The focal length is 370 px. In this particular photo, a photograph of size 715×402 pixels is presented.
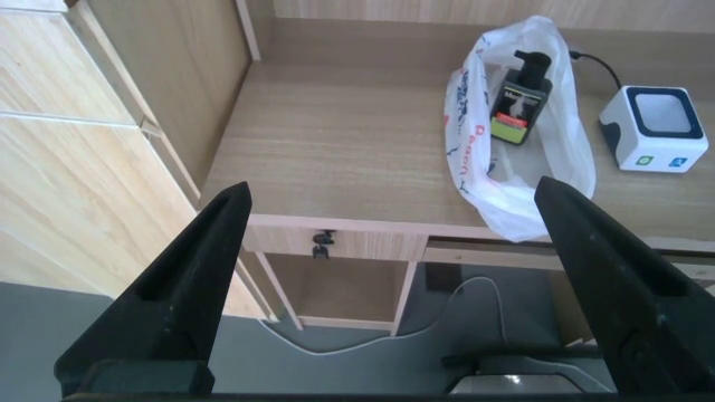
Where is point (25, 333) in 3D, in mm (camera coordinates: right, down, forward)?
(-978, 369, 1115)

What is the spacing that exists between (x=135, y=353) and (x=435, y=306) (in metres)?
1.139

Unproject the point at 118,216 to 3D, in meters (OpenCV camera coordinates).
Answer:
(-0.391, 0.011, 0.621)

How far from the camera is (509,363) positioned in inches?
41.35

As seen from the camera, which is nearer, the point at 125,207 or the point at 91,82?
the point at 91,82

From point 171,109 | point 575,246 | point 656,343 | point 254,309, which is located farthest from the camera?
point 254,309

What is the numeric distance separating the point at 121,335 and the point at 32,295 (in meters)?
1.498

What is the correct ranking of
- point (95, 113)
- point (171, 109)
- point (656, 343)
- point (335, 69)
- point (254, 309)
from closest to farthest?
1. point (656, 343)
2. point (95, 113)
3. point (171, 109)
4. point (335, 69)
5. point (254, 309)

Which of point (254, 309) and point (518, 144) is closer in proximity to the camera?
point (518, 144)

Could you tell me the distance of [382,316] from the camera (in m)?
1.016

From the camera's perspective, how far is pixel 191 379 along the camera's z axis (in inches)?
2.57

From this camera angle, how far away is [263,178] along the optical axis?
0.519 m

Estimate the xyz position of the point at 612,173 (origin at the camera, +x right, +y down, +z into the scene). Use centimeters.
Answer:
(37.1, -5.1, 53.0)

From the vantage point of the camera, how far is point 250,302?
92.0 cm

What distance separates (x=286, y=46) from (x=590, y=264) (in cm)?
70.3

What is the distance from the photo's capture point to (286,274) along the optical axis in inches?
33.22

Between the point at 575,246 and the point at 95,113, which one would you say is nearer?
the point at 575,246

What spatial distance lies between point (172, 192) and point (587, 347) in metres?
1.160

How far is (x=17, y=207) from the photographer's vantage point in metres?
0.642

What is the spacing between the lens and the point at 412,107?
0.602 m

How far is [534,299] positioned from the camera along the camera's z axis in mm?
1150

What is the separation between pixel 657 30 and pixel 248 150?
814 millimetres

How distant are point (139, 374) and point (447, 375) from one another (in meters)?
1.104
